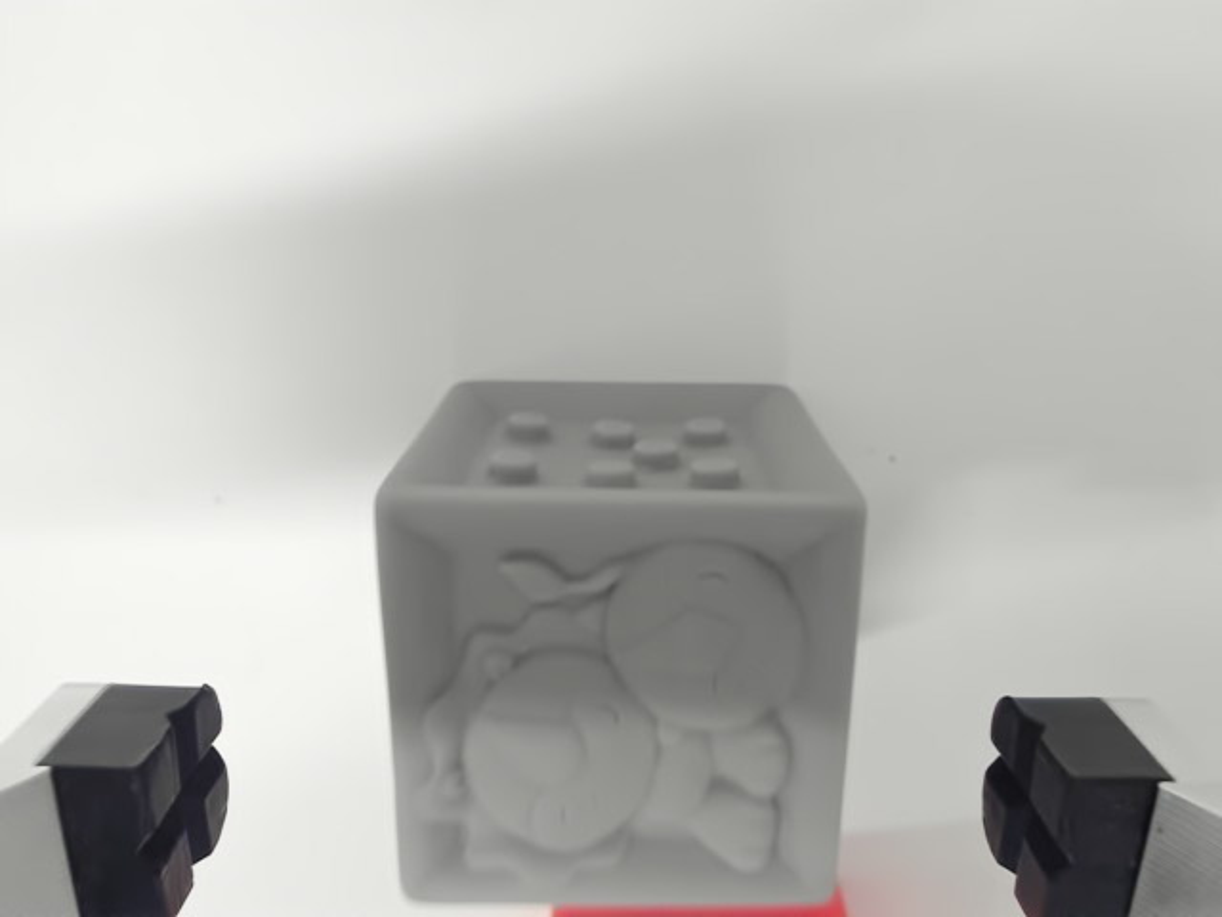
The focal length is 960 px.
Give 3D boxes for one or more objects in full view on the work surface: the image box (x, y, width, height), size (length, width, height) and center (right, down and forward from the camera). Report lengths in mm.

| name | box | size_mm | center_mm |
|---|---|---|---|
| gray toy block | [376, 382, 489, 524] | [54, 54, 54] | [2, 21, 138] |

